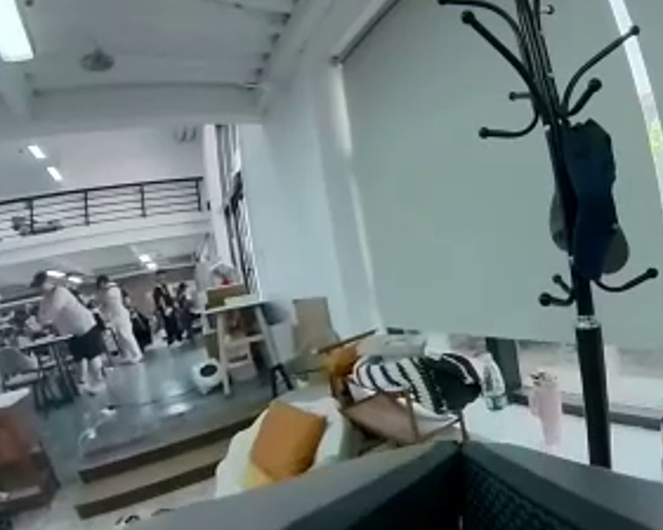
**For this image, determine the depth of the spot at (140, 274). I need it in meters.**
approximately 6.20 m

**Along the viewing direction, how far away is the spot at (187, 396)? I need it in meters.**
approximately 3.62 m

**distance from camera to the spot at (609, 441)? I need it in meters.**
approximately 0.51 m

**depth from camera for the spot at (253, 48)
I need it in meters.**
approximately 2.67 m

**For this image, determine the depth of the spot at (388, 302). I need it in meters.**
approximately 2.22 m

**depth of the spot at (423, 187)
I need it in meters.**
approximately 1.71 m

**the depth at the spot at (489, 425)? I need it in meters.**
approximately 1.35 m

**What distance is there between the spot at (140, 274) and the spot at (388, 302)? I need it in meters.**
approximately 5.35 m

